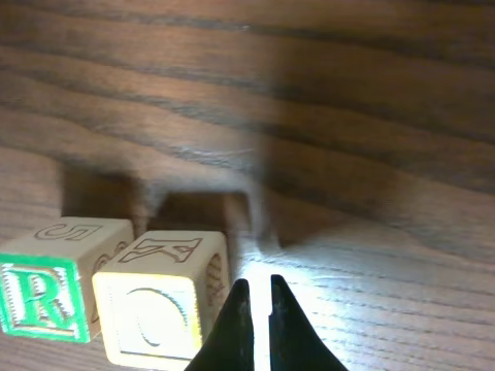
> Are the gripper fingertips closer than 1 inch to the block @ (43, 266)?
No
